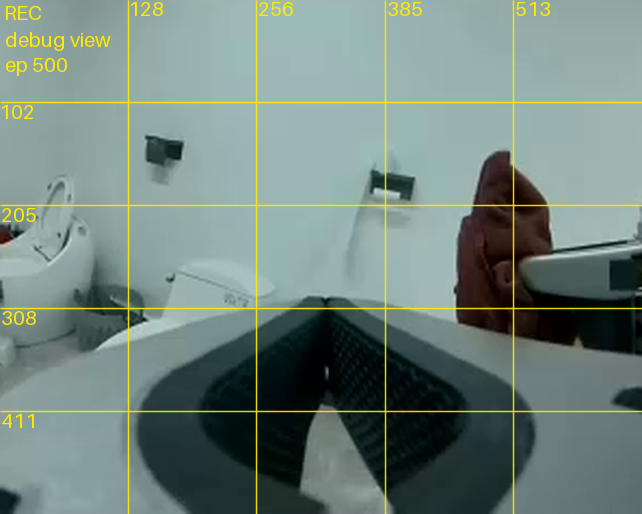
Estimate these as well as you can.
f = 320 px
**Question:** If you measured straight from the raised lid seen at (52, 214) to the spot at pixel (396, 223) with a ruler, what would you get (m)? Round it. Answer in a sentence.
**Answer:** Taking depth into account, the raised lid seen at (52, 214) and the spot at pixel (396, 223) are 1.7m apart.

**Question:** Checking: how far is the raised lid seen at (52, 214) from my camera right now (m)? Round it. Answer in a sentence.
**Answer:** From where the picture was taken, the raised lid seen at (52, 214) is about 1.5m away.

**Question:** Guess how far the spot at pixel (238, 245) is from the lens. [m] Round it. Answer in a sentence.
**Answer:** From the lens, the spot at pixel (238, 245) is about 1.5m away.

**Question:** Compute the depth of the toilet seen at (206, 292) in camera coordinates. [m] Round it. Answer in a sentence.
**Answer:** From where the picture was taken, the toilet seen at (206, 292) is about 1.3m away.

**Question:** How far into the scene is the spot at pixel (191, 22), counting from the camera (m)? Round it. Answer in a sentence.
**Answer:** Relative to the camera, the spot at pixel (191, 22) sits at a depth of 1.3m.

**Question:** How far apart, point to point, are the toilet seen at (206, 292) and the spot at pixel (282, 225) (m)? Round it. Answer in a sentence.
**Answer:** The estimated distance from the spot at pixel (282, 225) to the toilet seen at (206, 292) is 0.4m.

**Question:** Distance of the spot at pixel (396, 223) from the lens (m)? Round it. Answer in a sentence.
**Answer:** The z-distance from the camera to the spot at pixel (396, 223) is 1.3m.

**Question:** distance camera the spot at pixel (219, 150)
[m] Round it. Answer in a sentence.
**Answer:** The estimated depth of the spot at pixel (219, 150) from the camera is 1.5m.

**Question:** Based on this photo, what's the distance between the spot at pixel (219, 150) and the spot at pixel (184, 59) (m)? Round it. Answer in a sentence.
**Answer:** The direct distance between the spot at pixel (219, 150) and the spot at pixel (184, 59) works out to 0.6m.

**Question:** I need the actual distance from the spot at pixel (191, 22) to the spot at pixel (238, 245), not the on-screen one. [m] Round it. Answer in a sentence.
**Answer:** The Euclidean distance from the spot at pixel (191, 22) to the spot at pixel (238, 245) measures 1.2m.

